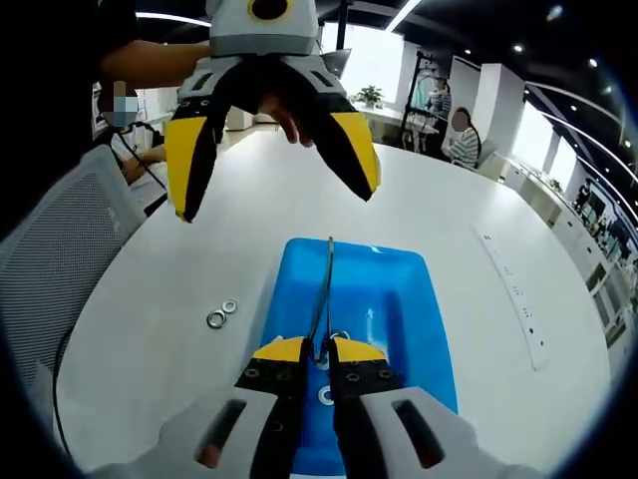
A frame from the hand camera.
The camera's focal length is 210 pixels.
more distant: the blue container @ 400,300 or the spot at pixel 321,408	The blue container @ 400,300
3D dist the blue container @ 400,300 to the spot at pixel 315,205	193 mm
camera range to the spot at pixel 417,78	1245 mm
